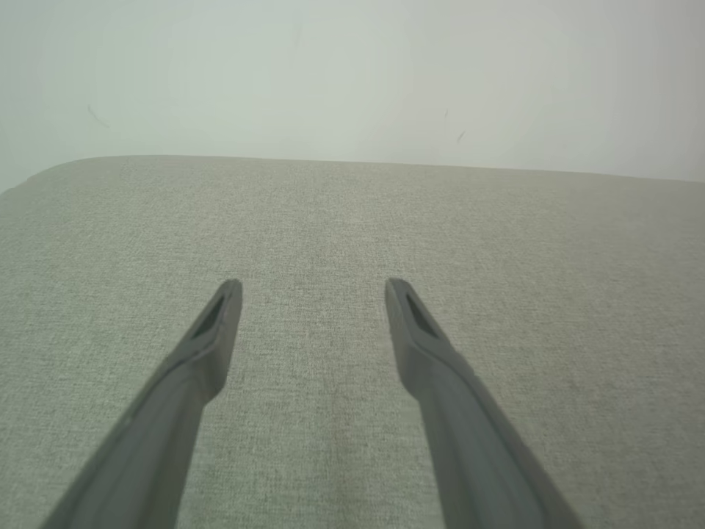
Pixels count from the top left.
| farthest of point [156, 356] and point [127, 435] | Point [156, 356] |
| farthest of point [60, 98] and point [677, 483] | Point [60, 98] |
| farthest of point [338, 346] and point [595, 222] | Point [595, 222] |
